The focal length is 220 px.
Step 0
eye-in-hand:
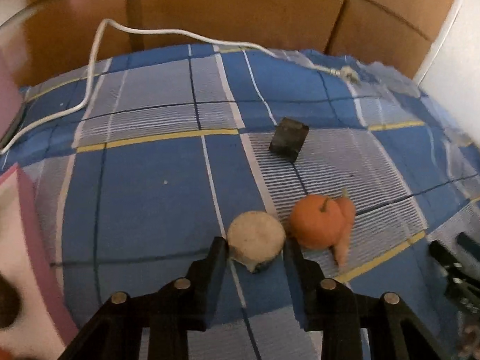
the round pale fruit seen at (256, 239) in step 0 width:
3.4 centimeters.
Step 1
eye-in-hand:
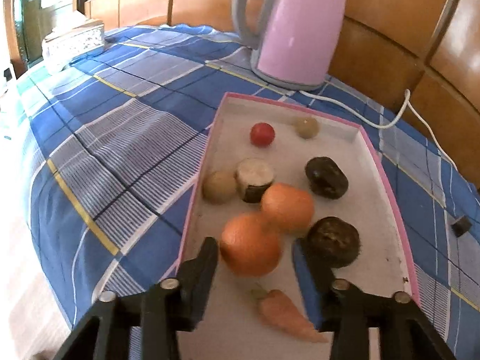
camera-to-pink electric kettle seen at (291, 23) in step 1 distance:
25.9 centimeters.
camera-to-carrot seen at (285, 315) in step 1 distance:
11.8 centimeters.
